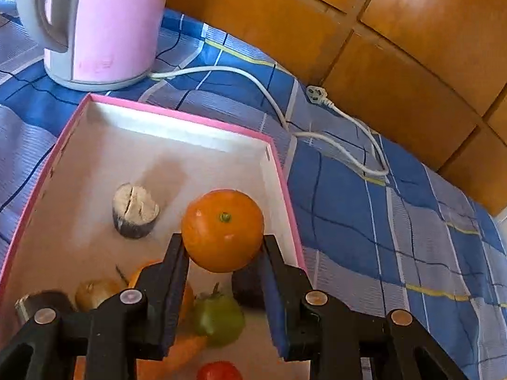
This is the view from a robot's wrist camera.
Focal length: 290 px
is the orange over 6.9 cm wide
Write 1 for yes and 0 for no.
0
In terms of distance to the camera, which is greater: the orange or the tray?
The tray
